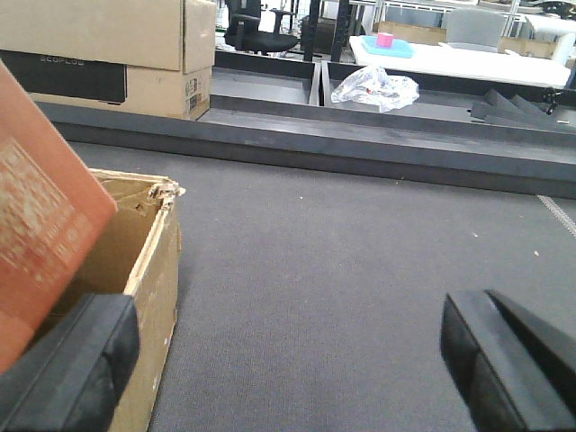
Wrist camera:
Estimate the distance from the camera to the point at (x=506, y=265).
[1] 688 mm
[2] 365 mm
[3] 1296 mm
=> [1]
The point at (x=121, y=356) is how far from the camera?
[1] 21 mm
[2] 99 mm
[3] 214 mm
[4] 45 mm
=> [2]
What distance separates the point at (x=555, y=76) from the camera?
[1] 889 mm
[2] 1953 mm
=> [2]
